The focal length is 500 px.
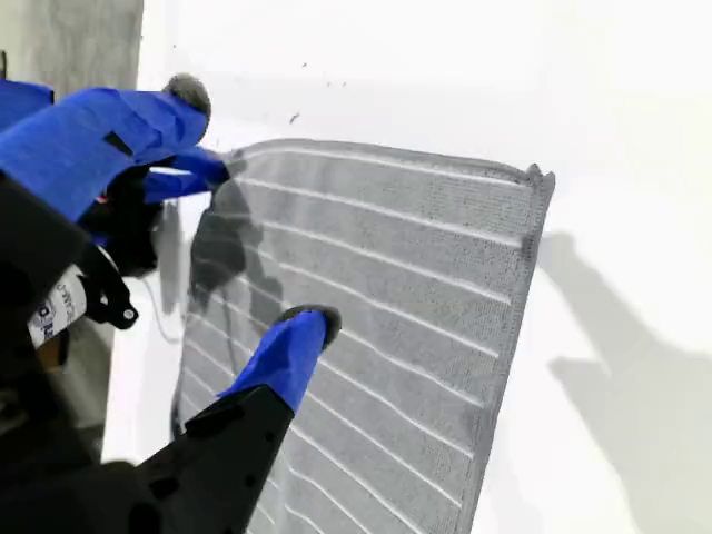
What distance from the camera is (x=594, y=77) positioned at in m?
0.190

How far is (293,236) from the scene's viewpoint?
32.7 centimetres

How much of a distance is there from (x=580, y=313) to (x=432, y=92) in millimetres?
123

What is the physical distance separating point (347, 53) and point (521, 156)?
0.420 feet

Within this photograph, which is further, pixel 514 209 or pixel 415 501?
pixel 415 501

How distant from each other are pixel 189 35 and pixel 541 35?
1.083ft

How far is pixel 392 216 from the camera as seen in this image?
0.264 m

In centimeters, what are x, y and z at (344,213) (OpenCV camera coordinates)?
(-0.9, -3.1, 29.0)

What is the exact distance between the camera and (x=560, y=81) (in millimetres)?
199

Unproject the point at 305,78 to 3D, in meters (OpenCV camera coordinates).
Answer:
(-0.034, -0.117, 0.314)

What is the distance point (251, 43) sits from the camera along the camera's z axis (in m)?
0.358

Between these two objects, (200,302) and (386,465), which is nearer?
(386,465)

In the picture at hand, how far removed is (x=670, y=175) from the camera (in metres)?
0.173

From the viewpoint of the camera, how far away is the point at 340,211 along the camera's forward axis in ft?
0.957

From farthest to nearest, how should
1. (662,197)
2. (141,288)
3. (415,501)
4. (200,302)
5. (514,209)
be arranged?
(141,288) > (200,302) > (415,501) > (514,209) > (662,197)

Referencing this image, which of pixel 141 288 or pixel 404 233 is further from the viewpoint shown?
pixel 141 288

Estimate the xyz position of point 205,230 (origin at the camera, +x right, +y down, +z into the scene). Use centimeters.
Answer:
(-12.9, -3.0, 42.1)

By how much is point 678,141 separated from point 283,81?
0.783ft

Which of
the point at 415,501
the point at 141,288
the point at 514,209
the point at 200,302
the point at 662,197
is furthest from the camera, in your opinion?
the point at 141,288

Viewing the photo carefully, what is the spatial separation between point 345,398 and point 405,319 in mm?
68

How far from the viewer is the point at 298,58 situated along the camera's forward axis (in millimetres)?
318

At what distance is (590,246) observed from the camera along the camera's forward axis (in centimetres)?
19.4

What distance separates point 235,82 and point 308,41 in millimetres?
90
